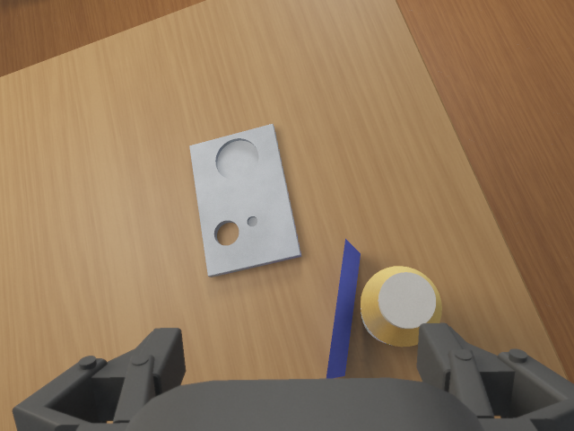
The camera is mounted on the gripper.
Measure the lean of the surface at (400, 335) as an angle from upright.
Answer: About 23°
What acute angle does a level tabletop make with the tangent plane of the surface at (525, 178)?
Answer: About 0°
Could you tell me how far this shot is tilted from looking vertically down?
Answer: About 18°
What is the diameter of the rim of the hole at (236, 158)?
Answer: About 4 cm
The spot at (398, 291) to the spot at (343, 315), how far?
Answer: About 12 cm
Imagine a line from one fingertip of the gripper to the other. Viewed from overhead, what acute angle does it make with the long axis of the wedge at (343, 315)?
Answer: About 79°
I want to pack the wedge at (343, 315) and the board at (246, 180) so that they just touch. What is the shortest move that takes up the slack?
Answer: About 4 cm
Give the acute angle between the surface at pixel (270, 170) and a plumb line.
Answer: About 90°
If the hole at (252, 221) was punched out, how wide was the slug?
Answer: About 1 cm
